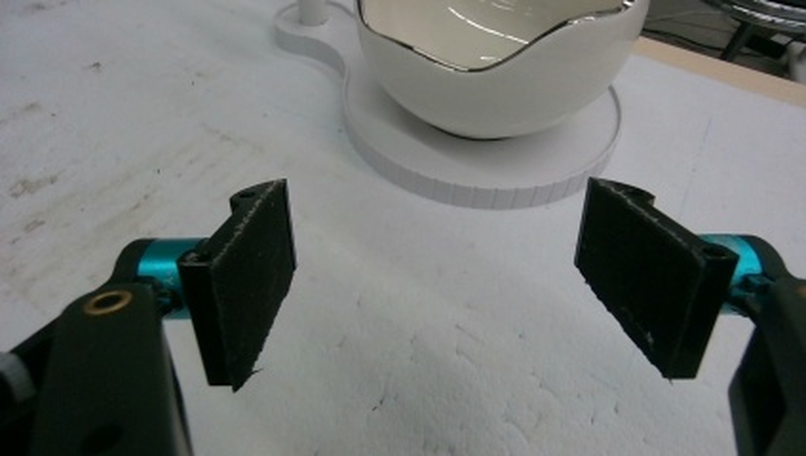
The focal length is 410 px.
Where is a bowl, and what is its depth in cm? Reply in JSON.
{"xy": [457, 78], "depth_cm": 16.9}
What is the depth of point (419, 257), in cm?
19.3
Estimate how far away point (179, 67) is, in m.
0.287
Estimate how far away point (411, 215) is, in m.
0.208
